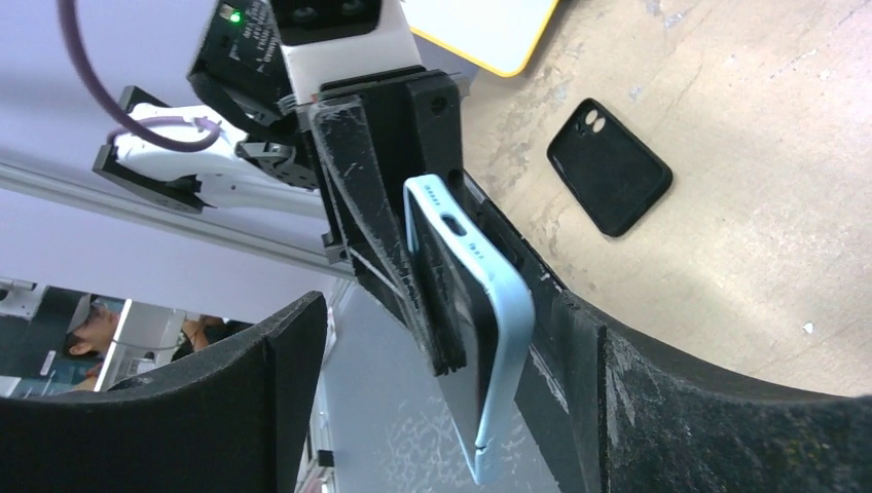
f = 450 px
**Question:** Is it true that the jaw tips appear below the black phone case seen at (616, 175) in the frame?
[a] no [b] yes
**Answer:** b

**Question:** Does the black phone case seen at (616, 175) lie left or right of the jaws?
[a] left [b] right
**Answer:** b

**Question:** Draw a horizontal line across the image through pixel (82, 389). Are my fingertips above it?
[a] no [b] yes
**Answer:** b

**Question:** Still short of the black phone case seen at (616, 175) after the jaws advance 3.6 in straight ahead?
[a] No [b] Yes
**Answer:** b

